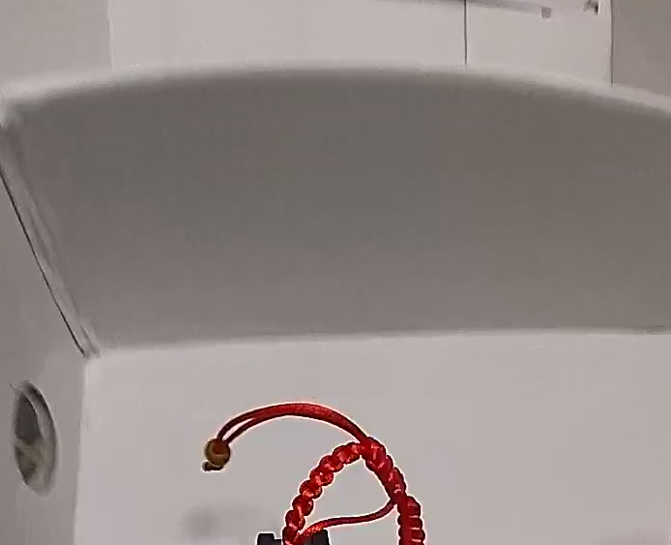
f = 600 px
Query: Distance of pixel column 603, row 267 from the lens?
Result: ~21.8cm
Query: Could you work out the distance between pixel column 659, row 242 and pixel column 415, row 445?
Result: ~12.5cm
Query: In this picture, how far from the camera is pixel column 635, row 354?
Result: ~24.7cm
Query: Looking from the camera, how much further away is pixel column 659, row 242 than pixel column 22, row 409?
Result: ~5.7cm
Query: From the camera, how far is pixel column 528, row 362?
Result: ~23.7cm
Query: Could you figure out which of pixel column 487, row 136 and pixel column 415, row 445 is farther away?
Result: pixel column 415, row 445
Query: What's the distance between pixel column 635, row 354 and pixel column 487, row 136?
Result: ~14.2cm
